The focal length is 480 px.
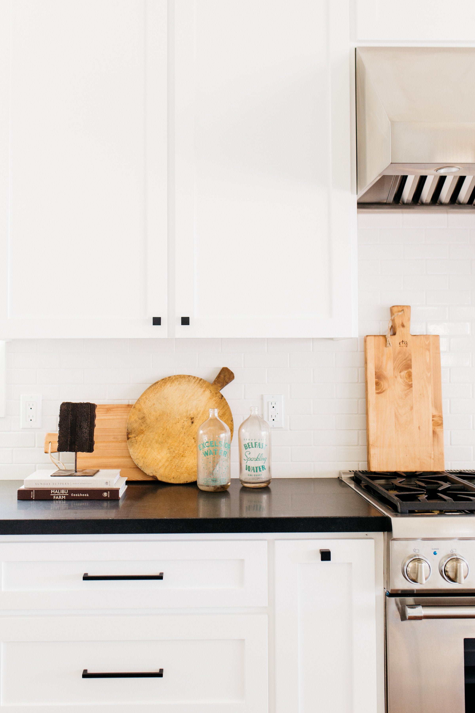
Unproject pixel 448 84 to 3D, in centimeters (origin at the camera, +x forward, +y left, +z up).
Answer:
(147, -65, 83)

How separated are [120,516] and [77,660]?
1.29 ft

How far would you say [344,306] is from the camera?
155cm

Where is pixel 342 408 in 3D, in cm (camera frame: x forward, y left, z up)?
(191, -42, -21)

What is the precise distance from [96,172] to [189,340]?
0.69 meters

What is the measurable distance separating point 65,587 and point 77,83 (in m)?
1.53

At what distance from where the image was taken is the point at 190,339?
1.90 metres

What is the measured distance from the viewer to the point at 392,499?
4.56 feet

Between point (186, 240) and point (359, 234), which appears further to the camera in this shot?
point (359, 234)

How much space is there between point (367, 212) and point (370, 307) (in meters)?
0.38

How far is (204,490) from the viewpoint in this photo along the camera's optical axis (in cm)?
166

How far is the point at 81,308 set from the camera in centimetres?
155

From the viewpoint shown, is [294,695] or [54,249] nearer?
[294,695]

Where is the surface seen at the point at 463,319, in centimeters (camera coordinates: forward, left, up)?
(192, -90, 15)

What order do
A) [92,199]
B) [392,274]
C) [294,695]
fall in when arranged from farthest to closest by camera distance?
[392,274] → [92,199] → [294,695]

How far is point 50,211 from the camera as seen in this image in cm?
154

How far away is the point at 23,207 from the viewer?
5.07ft

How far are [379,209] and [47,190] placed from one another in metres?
1.21

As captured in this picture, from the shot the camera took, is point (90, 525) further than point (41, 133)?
No

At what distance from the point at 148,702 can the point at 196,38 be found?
1.97 m

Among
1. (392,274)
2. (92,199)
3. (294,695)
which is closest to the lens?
(294,695)

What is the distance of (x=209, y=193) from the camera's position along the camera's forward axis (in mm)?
1551

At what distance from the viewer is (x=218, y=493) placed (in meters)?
1.62
